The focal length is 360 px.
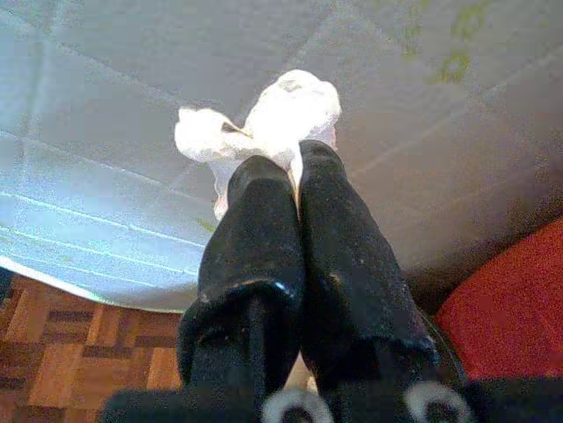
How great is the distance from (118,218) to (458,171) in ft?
1.000

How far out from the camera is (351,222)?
0.204 feet

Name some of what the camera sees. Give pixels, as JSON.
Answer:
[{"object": "crumpled white tissue", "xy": [277, 119]}]

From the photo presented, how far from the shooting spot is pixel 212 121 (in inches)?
3.71

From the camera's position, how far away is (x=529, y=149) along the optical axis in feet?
0.757

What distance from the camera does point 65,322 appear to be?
2.805 ft

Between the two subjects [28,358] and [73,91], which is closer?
[73,91]

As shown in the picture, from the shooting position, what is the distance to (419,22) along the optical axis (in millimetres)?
156

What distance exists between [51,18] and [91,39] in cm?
1.6

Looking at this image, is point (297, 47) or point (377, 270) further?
point (297, 47)

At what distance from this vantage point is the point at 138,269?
0.508m

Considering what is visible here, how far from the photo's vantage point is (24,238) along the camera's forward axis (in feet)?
1.373

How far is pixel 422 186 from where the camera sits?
0.904 ft

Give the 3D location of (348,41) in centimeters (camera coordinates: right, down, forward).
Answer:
(3.1, -7.6, 16.4)

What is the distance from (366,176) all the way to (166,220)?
0.197m

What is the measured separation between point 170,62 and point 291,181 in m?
0.132

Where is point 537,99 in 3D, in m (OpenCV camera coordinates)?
(0.139, -0.058, 0.192)

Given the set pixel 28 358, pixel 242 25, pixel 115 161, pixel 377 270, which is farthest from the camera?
pixel 28 358
